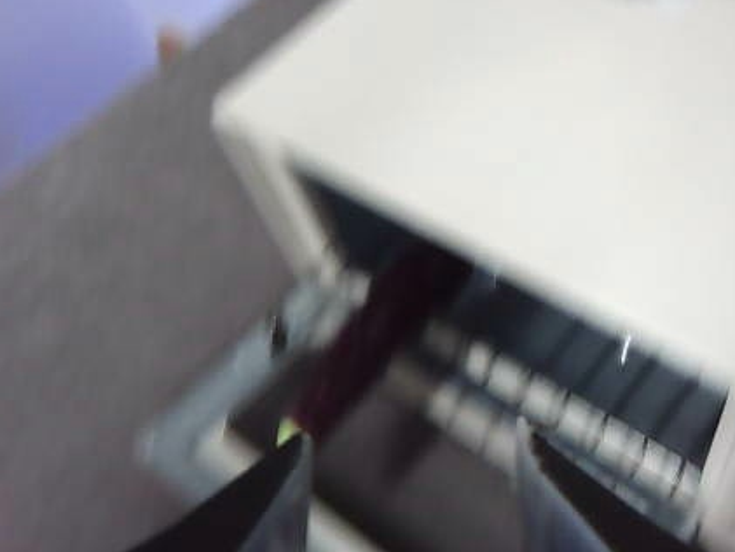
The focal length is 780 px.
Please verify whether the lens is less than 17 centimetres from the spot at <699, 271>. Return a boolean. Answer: False
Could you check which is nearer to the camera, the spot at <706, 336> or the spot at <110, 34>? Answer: The spot at <706, 336>
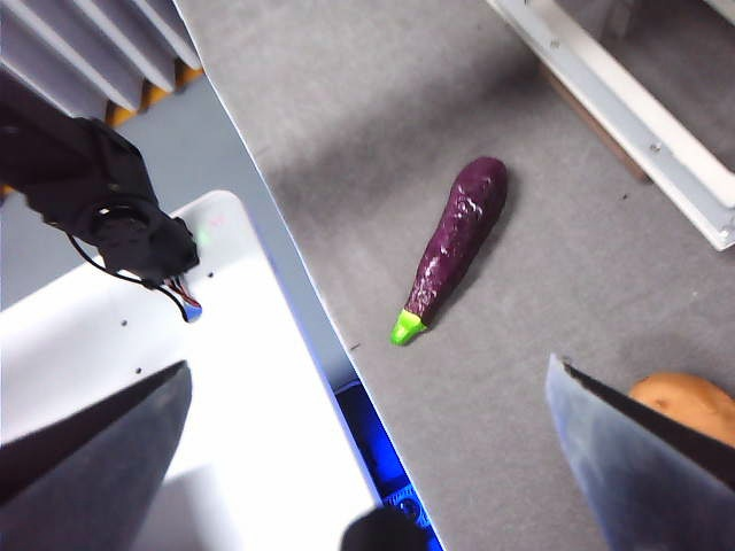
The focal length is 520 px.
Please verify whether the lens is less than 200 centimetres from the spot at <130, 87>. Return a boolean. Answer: True
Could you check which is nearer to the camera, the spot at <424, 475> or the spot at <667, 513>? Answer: The spot at <667, 513>
